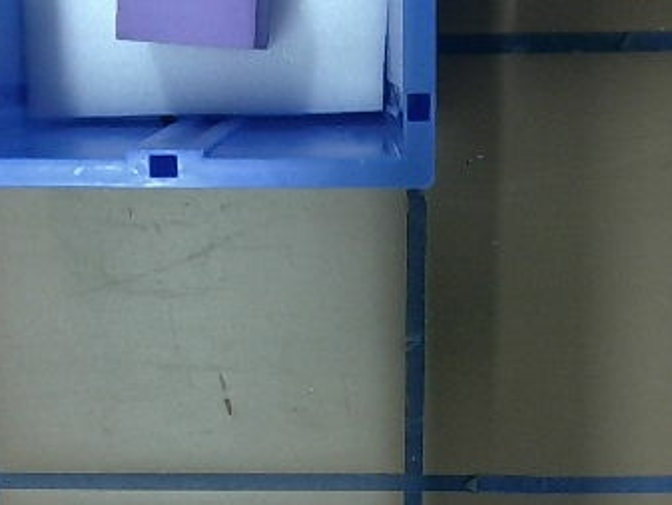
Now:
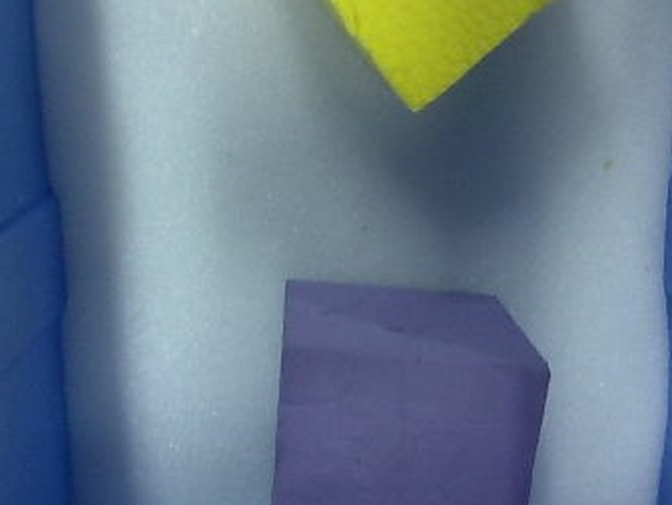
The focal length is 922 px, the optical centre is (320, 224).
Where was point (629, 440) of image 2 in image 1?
[359, 10]
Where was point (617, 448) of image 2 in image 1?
[352, 14]
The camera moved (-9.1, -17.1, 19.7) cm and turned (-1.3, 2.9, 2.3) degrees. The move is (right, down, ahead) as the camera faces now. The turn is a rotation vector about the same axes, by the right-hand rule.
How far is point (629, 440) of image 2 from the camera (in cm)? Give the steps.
In image 1: (359, 10)
Lens distortion: small
With the camera's turn undone = (359, 10) rotated by (1.3, -2.9, -2.3) degrees = (303, -12)
Shift in y = -12 − 440 = -452 px
Pixels from centre = -12 − 224 = -236 px
Depth = (focal length × move down − pixels from centre × move ahead) / shift = (922 × (-17.1) − (-236) × 19.7) / (-452) = (-15766.2 − (-4649.2)) / (-452) = -11117 / (-452) = 24.6 cm
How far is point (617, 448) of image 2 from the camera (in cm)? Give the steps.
In image 1: (352, 14)
Lens distortion: small
With the camera's turn undone = (352, 14) rotated by (1.3, -2.9, -2.3) degrees = (296, -8)
Shift in y = -8 − 448 = -456 px
Pixels from centre = -8 − 224 = -232 px
Depth = (focal length × move down − pixels from centre × move ahead) / shift = (922 × (-17.1) − (-232) × 19.7) / (-456) = (-15766.2 − (-4570.4)) / (-456) = -11195.8 / (-456) = 24.6 cm
